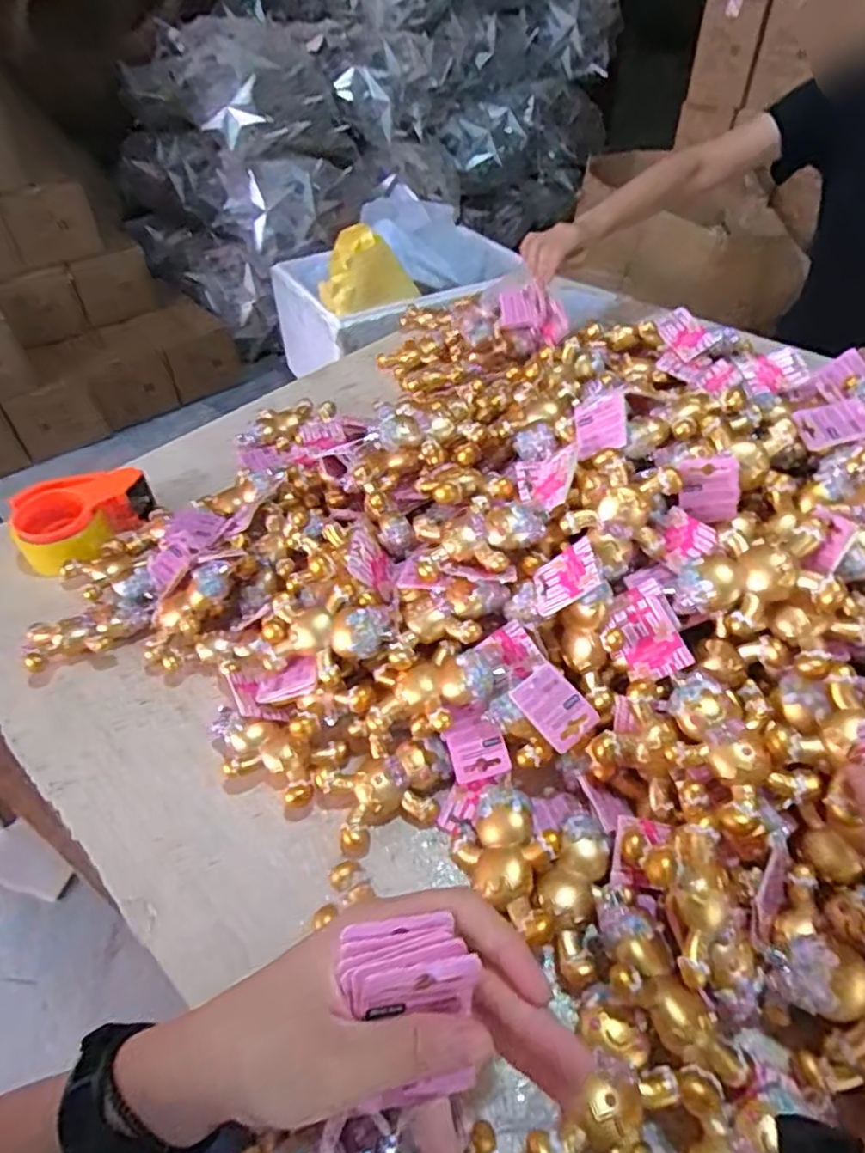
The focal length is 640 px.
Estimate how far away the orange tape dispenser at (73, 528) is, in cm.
73.6
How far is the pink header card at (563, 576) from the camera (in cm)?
50.3
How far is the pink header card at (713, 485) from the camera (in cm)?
52.5
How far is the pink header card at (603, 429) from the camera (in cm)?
56.1
